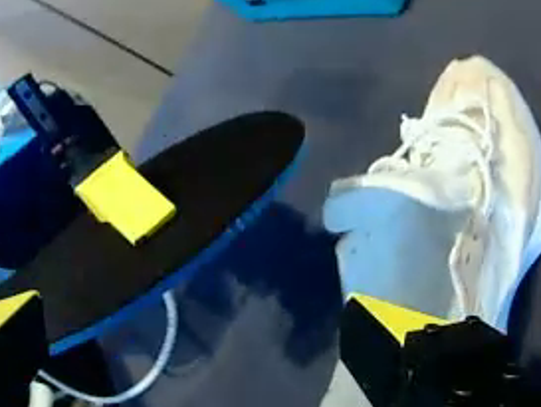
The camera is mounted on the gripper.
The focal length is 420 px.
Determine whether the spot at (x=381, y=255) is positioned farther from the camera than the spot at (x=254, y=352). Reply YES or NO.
NO

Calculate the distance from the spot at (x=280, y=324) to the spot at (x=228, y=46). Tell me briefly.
~52.9 cm

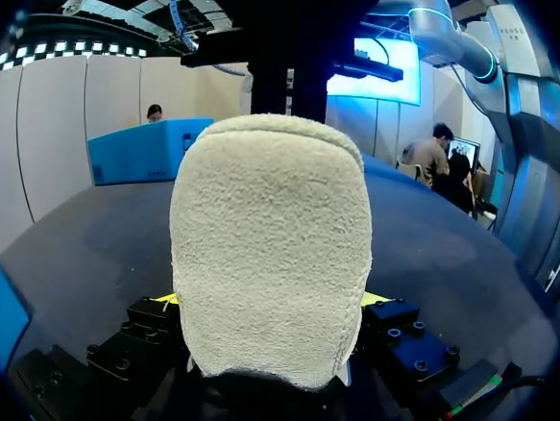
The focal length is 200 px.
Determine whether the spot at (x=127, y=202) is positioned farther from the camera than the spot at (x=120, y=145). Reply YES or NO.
NO

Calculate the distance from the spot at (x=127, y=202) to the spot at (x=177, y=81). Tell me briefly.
~260.6 cm

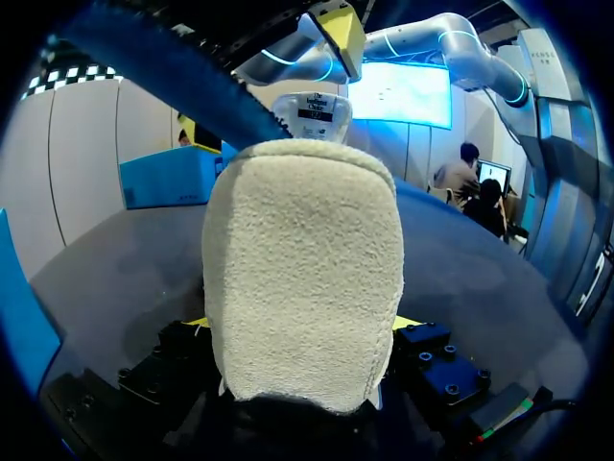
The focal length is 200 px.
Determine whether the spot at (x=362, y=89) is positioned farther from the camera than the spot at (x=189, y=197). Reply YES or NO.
YES

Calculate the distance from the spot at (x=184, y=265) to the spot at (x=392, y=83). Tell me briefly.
~211.3 cm

